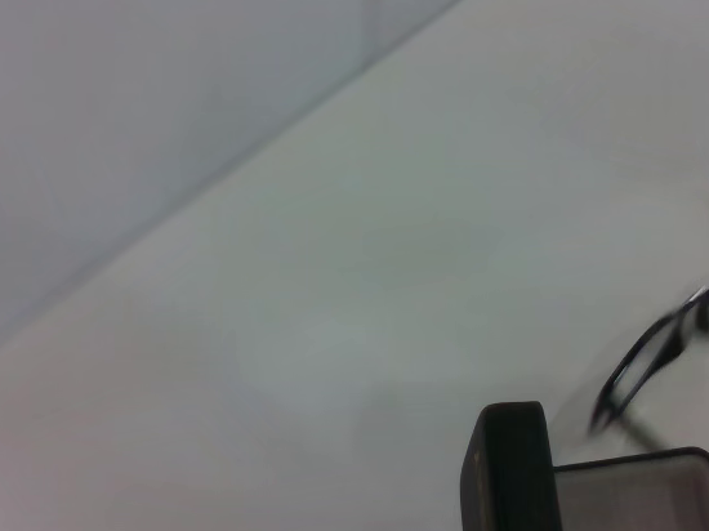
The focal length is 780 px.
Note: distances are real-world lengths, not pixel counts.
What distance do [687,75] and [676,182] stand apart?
117 millimetres

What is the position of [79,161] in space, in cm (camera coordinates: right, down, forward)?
(-13.6, -5.1, 39.3)

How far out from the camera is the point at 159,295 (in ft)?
1.390

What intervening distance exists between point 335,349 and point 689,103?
306 millimetres

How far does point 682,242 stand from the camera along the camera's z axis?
44.2 cm

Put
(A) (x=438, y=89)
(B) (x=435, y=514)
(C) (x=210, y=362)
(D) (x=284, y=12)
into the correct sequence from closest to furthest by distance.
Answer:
1. (B) (x=435, y=514)
2. (C) (x=210, y=362)
3. (D) (x=284, y=12)
4. (A) (x=438, y=89)

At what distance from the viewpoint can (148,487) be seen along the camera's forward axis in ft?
1.143

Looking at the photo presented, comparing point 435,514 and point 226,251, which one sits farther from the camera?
point 226,251

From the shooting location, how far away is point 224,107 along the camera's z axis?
1.505 feet

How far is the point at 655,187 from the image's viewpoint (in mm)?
474

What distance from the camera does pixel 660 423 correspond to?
362 mm

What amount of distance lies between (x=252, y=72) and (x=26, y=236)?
0.160m

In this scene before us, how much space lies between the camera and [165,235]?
1.491 feet

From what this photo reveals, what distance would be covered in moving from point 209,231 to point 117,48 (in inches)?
4.57

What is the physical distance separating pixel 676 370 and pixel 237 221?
0.820 ft

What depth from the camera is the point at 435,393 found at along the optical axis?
0.377 meters

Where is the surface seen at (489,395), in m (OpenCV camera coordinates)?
(0.065, 0.062, 0.376)

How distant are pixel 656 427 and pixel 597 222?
13.6 cm

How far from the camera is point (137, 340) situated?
1.324 ft

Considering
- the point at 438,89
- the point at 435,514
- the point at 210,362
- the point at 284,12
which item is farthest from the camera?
the point at 438,89

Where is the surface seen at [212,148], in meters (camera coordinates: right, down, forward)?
(-0.084, -0.069, 0.465)

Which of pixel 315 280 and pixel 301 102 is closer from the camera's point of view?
pixel 315 280

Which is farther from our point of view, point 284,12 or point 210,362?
point 284,12
